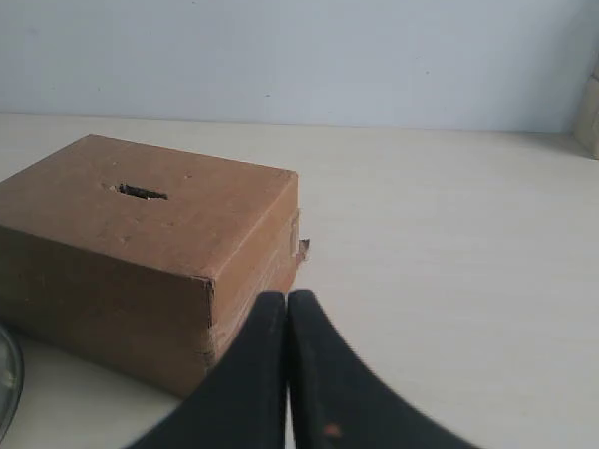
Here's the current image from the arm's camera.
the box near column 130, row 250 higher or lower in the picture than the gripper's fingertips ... higher
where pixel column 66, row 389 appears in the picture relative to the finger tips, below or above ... below
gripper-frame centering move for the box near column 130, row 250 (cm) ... 9 left, then 6 down
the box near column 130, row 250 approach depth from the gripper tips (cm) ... 16
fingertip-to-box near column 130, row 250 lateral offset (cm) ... 9 left
